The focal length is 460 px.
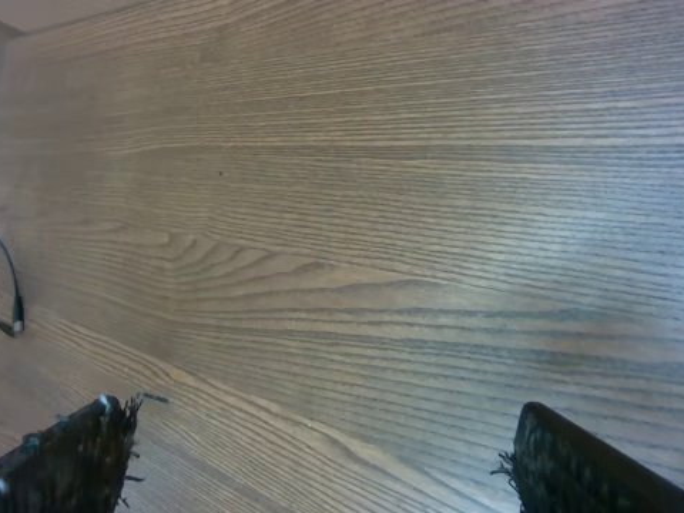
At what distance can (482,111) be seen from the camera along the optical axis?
302mm

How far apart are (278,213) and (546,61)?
0.721 ft

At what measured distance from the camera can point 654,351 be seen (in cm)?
24.4

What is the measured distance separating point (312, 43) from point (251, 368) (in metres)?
0.275

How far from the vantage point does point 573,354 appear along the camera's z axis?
26.3 centimetres

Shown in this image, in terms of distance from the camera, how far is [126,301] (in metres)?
0.481

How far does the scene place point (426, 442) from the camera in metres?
0.302

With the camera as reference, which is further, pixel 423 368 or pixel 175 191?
pixel 175 191

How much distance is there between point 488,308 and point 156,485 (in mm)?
355

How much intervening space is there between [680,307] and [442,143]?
0.542 feet

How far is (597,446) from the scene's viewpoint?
7.5 cm

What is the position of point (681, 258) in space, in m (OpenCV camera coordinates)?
(0.175, 0.001, 0.241)

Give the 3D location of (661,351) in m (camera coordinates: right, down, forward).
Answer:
(0.166, 0.049, 0.243)

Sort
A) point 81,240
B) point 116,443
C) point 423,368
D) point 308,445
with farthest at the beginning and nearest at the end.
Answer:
1. point 81,240
2. point 308,445
3. point 423,368
4. point 116,443

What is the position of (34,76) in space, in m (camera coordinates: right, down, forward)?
(-0.437, -0.257, 0.639)

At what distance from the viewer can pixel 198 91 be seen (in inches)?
17.73

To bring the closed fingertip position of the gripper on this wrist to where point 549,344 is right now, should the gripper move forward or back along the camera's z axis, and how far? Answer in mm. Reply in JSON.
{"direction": "forward", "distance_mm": 175}

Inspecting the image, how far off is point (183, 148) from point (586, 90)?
35.2 centimetres

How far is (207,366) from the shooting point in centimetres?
41.0

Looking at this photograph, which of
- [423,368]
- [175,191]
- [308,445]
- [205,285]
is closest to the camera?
[423,368]

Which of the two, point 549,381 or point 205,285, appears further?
point 205,285

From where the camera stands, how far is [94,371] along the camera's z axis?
499mm

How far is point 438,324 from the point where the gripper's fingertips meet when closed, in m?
0.221

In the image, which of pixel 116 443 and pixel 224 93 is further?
pixel 224 93

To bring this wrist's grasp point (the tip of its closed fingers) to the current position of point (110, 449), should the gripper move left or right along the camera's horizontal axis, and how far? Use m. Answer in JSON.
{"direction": "left", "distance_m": 0.039}

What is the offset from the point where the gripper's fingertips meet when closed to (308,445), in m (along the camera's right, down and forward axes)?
(-0.023, 0.108, 0.253)
